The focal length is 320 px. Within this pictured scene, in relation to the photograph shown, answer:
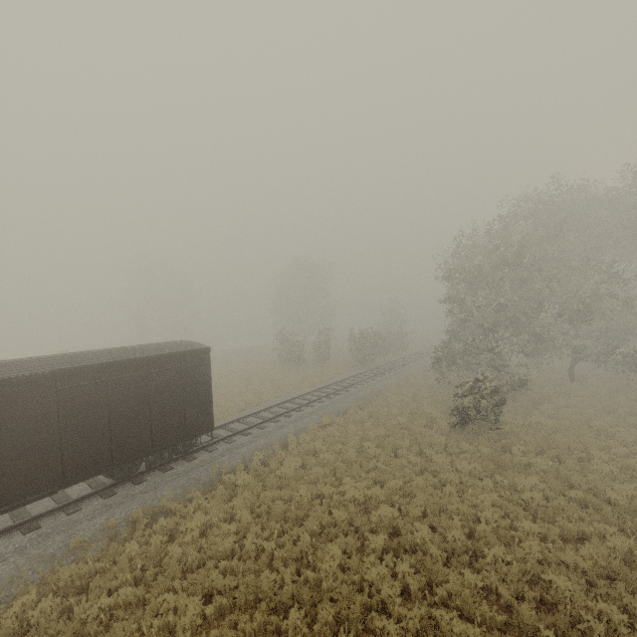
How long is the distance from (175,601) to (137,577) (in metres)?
1.65

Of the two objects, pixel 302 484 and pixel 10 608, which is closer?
pixel 10 608

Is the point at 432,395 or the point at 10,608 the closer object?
the point at 10,608

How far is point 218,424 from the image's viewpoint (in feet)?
58.5

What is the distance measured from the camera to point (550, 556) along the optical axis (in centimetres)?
839

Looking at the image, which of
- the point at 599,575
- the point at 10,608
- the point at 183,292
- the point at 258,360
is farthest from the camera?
the point at 183,292

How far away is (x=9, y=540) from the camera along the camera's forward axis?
914cm

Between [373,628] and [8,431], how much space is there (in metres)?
10.5

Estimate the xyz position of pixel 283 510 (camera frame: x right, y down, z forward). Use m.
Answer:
(-1.20, 6.53, 10.86)

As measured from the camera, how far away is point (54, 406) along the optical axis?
9555mm

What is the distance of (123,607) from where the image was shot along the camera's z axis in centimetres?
761

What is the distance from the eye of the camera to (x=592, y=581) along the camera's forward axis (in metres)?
7.73

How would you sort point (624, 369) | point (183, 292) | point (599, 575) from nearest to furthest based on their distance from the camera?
point (599, 575) < point (624, 369) < point (183, 292)

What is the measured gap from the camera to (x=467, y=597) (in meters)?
7.57

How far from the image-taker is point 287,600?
7207mm

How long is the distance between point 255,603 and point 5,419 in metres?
8.21

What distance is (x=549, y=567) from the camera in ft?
27.1

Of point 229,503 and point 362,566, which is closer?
point 362,566

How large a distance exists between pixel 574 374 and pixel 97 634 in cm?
3145

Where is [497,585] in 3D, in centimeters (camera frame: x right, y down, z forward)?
(428, 641, 764)

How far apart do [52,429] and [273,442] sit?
28.9 feet
